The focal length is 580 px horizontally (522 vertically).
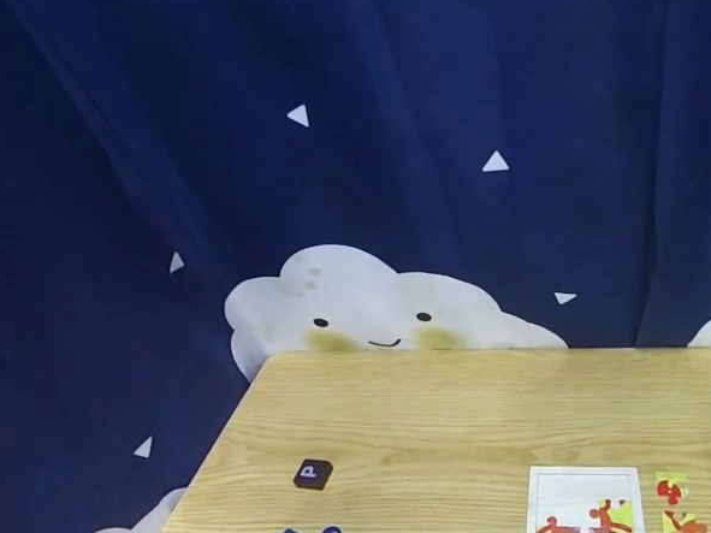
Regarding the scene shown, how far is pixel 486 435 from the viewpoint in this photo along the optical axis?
60.9cm

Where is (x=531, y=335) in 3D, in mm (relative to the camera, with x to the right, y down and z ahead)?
(213, 94, 682)

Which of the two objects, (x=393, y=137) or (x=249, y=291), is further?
(x=249, y=291)

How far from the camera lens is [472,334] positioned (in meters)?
0.715

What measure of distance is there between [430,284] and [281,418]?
0.829 feet

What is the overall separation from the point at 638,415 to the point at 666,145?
0.325 metres

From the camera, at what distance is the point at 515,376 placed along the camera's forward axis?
673 mm

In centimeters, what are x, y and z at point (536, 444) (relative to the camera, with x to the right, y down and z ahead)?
(18.8, 21.1, 57.9)

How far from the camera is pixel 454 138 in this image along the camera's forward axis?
1.668 feet

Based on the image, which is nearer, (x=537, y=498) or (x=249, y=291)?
(x=537, y=498)

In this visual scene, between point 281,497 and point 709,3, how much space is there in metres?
0.629

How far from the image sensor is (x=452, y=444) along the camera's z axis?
2.011 feet

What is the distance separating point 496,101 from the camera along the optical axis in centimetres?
47.2

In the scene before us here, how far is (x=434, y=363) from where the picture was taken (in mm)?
729

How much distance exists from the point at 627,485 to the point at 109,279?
53.4 cm

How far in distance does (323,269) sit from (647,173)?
0.370 m

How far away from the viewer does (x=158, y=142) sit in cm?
60.7

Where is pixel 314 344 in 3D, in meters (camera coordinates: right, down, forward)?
(-0.051, 0.115, 0.793)

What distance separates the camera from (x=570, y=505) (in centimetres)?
50.6

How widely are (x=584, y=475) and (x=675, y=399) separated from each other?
152mm
